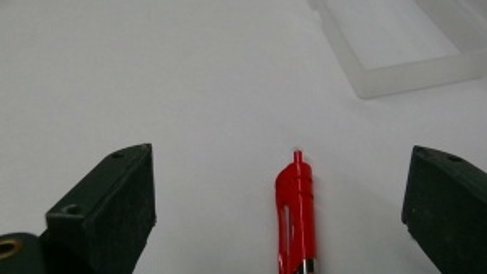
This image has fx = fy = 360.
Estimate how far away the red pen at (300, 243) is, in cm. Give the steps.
Physical size ≈ 1.5 cm
Endpoints: (278, 244), (316, 243)
Size in the image = √((316 − 278)² + (244 − 243)²) = 38 px
Depth = focal length × physical size / size in the image = 360 × 1.5 / 38 = 14.2 cm
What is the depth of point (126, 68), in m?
0.233
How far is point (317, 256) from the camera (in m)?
0.139
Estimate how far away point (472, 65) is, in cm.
18.8
